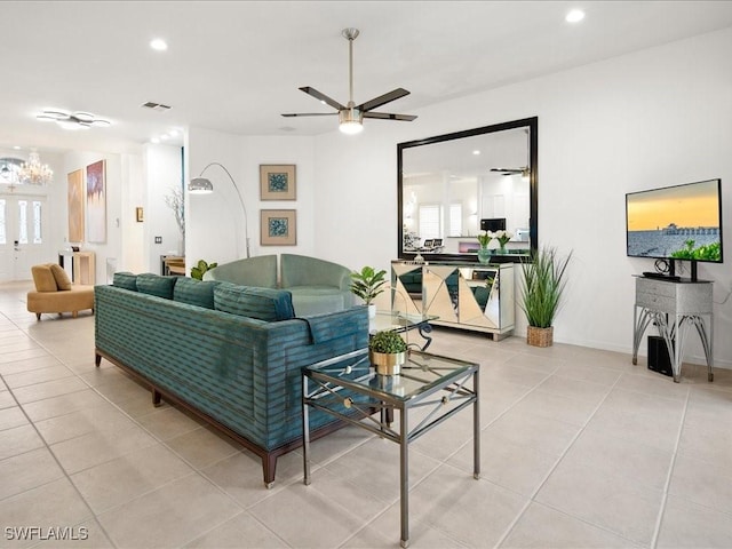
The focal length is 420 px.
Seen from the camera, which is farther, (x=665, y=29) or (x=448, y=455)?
(x=665, y=29)

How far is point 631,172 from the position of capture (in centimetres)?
403

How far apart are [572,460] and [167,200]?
7.44m

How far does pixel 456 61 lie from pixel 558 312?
9.17ft

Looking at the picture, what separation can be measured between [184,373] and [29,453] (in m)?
0.85

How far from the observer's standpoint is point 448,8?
3.19 meters

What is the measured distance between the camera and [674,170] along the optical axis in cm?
379

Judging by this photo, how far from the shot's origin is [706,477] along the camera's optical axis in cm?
201

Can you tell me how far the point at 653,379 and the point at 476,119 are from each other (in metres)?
3.34

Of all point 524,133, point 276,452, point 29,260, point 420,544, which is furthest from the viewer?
point 29,260

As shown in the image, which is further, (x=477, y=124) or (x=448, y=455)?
(x=477, y=124)

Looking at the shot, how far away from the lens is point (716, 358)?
3674mm

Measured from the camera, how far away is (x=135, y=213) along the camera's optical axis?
839 centimetres

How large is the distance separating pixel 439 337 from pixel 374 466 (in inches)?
113

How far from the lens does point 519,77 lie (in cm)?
456

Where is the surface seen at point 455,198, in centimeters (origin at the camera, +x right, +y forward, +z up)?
(115, 542, 97)

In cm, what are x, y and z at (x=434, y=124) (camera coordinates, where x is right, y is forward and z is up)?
(88, 552, 195)

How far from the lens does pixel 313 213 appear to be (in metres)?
7.27

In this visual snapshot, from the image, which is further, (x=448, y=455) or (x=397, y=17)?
(x=397, y=17)

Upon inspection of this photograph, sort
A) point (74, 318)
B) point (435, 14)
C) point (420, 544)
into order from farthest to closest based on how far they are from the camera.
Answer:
1. point (74, 318)
2. point (435, 14)
3. point (420, 544)

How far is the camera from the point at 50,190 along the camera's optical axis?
1103 centimetres

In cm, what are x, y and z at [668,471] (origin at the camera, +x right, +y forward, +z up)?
(147, 206, -96)

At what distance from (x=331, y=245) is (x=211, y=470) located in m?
5.13
